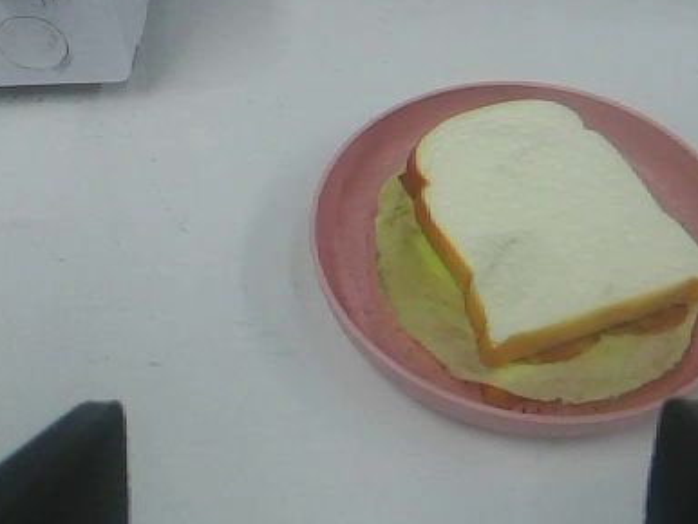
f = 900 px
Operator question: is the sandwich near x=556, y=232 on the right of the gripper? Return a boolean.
True
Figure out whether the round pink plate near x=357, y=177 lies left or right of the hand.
left
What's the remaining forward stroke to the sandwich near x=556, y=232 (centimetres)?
27.5 cm more.
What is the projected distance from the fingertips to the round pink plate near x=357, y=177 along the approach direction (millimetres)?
Something like 343 mm.
